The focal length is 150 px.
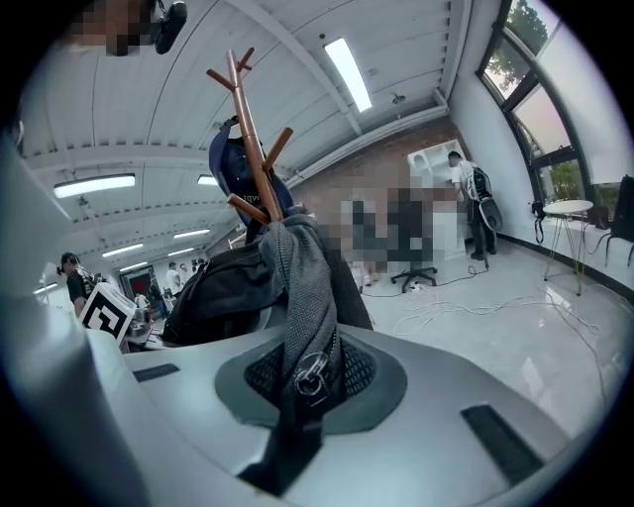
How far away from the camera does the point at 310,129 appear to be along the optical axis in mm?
2244

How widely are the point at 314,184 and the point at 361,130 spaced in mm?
1602

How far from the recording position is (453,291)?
4.202 ft

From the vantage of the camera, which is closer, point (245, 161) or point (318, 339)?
point (318, 339)

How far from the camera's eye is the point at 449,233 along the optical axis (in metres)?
1.958

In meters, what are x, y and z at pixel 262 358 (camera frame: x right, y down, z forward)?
(-0.027, 0.054, 0.063)

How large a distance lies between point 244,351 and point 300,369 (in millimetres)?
33

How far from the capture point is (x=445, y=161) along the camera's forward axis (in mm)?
1957

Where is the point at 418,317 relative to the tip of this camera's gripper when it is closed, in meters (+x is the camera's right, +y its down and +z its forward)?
(0.977, 0.575, 1.092)

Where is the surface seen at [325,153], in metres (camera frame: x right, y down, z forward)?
(0.205, -2.309, 3.167)

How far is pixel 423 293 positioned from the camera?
1.506 metres

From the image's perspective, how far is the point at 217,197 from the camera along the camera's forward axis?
3.431 m

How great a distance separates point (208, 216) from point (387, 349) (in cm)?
523.0

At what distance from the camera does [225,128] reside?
0.252 meters

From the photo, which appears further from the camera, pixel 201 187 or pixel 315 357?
pixel 201 187

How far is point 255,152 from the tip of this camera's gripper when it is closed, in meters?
0.325

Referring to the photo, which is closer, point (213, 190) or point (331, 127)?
point (331, 127)

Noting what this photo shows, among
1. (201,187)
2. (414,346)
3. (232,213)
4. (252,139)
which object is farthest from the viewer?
(232,213)

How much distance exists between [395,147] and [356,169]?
0.953 meters

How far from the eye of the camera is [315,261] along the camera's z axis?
10.3 cm

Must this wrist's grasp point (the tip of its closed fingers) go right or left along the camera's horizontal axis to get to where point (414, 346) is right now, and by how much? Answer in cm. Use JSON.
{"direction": "right", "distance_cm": 5.9}

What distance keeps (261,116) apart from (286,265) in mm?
2607

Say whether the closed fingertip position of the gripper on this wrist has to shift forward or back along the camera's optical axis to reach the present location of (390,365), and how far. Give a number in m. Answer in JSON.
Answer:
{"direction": "back", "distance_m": 0.052}

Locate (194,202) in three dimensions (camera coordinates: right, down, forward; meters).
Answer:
(-3.124, -1.259, 3.108)

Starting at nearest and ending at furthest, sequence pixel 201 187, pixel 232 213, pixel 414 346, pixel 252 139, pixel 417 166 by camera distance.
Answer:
pixel 414 346, pixel 252 139, pixel 417 166, pixel 201 187, pixel 232 213

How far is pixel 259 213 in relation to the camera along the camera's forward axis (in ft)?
0.784

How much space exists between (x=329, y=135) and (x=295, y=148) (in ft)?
2.382
